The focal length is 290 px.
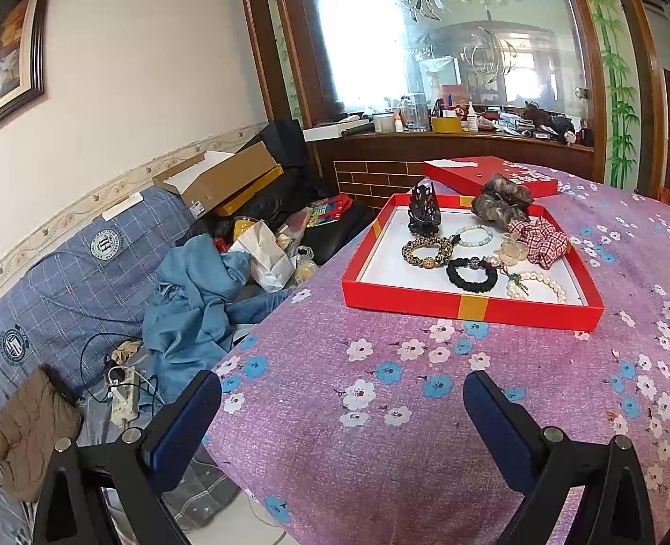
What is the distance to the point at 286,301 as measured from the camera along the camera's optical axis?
1.064 ft

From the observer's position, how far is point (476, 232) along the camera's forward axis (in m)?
0.36

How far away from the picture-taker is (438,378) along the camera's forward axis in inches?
7.81

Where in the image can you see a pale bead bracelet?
[474,234]

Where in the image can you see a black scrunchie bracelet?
(472, 273)

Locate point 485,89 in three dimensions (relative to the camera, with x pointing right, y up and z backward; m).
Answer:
(0.561, 0.711, -0.826)

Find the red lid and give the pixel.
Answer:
[490, 173]

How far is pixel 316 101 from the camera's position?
47.98 inches

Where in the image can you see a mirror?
(455, 42)

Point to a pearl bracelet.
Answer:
[544, 283]

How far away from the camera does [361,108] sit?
1214mm

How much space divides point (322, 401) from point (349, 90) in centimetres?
139.7

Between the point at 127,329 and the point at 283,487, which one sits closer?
the point at 283,487

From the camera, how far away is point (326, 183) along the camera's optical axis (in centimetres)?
134.8

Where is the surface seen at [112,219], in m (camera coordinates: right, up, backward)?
(-0.875, 0.223, -0.873)

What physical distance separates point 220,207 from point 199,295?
363mm

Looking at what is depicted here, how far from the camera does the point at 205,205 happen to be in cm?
94.4

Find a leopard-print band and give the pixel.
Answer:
(427,252)

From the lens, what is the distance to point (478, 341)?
0.723ft

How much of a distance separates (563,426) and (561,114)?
3.555ft

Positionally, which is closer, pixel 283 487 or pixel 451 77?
pixel 283 487

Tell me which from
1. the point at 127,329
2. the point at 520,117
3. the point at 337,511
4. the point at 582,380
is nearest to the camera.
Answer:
the point at 337,511

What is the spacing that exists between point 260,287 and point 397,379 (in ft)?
2.42
